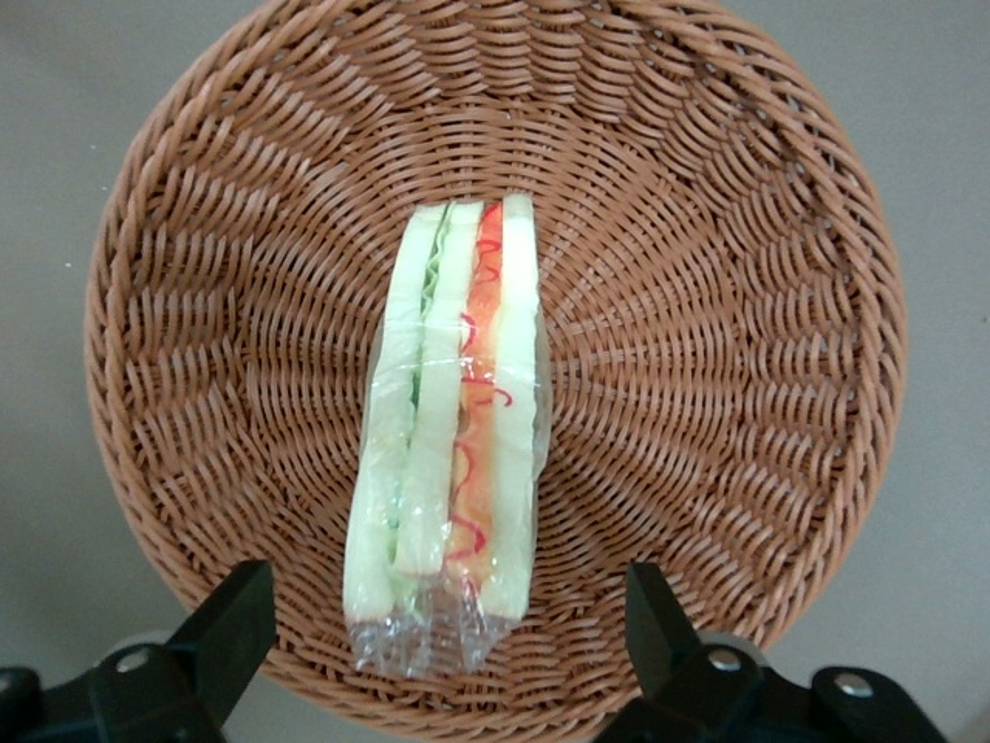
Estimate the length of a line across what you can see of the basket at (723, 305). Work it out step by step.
Physical size ≈ 29.0 cm
Edge pixels: (87, 369), (904, 369)
Apparent size = 904 − 87 = 817 px
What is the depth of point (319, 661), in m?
0.242
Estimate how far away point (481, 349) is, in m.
0.180
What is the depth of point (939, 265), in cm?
25.2
